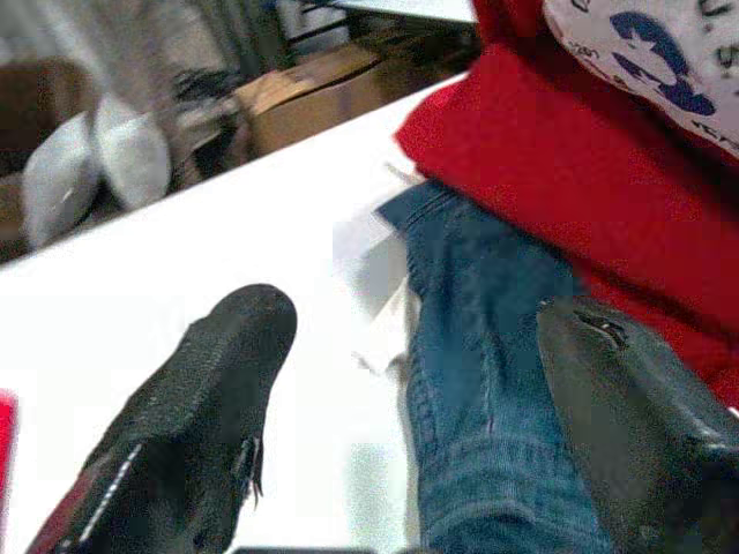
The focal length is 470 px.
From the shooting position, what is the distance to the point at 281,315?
9.6cm

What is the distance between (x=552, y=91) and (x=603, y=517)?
28.3 centimetres

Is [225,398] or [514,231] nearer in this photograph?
[225,398]

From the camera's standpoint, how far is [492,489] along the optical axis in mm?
221

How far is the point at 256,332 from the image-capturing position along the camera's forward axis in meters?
0.08

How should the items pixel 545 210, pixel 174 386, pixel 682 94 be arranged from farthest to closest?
1. pixel 545 210
2. pixel 682 94
3. pixel 174 386

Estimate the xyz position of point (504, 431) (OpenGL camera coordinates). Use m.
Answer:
(0.066, -0.078, -0.238)

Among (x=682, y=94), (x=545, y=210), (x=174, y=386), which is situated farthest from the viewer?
(x=545, y=210)

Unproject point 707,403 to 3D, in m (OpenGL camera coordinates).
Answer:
(0.045, -0.017, -0.063)

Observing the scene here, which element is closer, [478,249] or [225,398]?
[225,398]

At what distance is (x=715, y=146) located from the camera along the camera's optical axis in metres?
0.23

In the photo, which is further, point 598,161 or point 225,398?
point 598,161

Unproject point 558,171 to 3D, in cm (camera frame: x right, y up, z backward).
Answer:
(11.1, 6.4, -28.2)

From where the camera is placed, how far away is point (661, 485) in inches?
2.47

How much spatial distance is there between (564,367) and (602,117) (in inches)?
9.39

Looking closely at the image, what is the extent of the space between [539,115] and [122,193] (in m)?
1.10

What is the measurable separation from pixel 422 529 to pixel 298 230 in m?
0.33

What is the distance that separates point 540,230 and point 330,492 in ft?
0.66

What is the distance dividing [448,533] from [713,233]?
19.2 cm

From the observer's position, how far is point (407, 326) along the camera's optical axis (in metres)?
0.34

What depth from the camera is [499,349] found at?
10.26 inches

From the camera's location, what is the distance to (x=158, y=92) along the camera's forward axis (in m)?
1.11

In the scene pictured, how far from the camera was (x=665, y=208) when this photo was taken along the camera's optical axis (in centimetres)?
24.3
